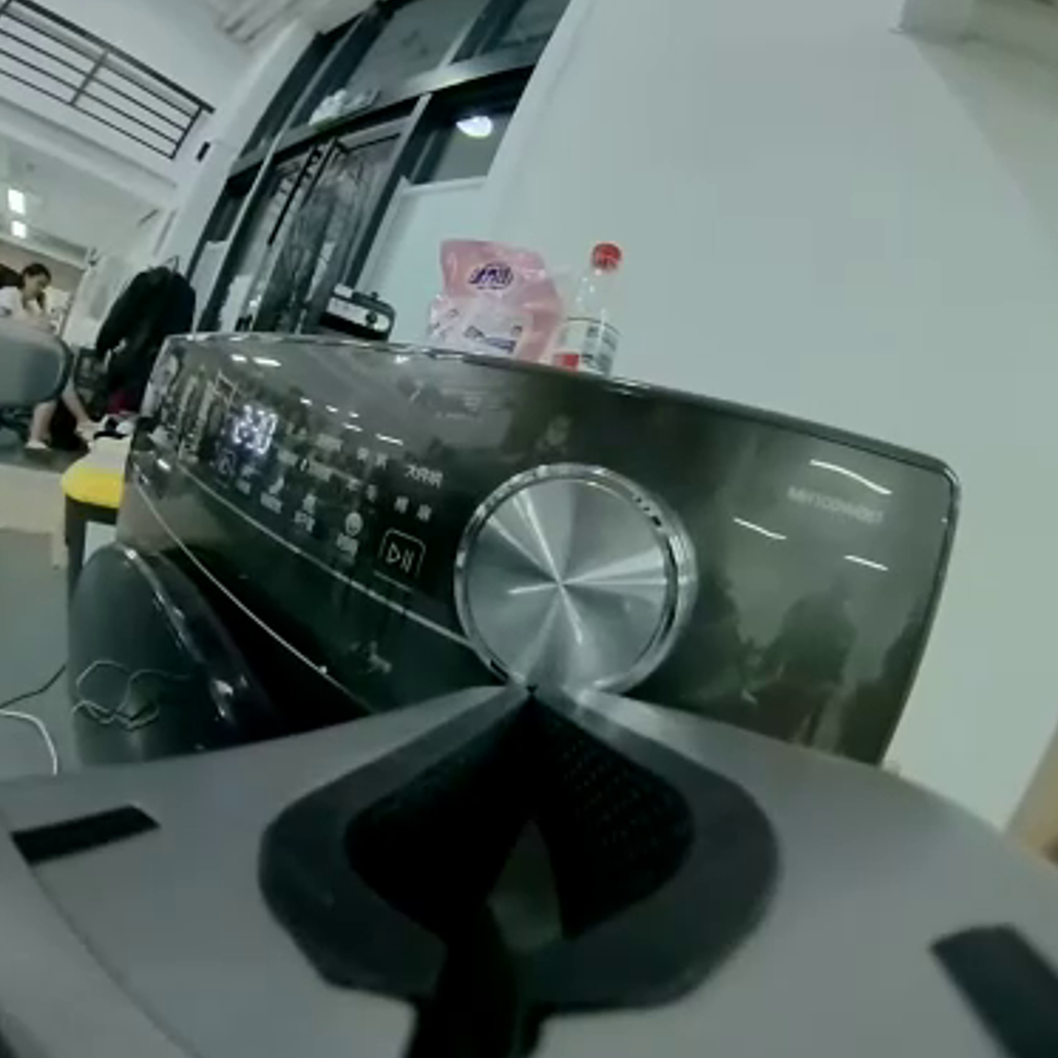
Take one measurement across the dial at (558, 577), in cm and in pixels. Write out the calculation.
Actual span ≈ 6.2 cm
Opposite edges: (455, 577), (693, 577)
Span in the image = 693 - 455 = 238 px
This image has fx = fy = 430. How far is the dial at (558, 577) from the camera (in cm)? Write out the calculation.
Depth = focal length × actual span / span in the image = 430 × 6.2 / 238 = 11.2 cm
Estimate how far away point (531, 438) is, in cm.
13.1
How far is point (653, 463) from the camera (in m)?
0.117
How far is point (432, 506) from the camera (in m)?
0.139
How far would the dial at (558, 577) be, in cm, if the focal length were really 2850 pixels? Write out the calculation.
Depth = focal length × actual span / span in the image = 2850 × 6.2 / 238 = 74.2 cm
